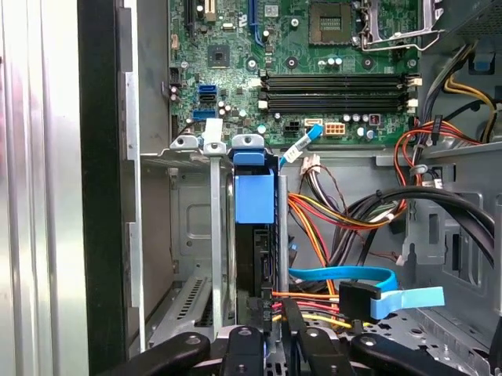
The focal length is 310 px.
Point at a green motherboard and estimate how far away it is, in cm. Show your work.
Location: (276, 66)
Edges: (169, 73), (416, 73)
Apparent size = 416 - 169 = 247 px
Physical size ≈ 24.2 cm
Depth = focal length × physical size / apparent size = 310 × 24.2 / 247 = 30.4 cm
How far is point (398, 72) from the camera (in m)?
0.30
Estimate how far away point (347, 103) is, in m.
0.30
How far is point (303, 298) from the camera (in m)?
0.17
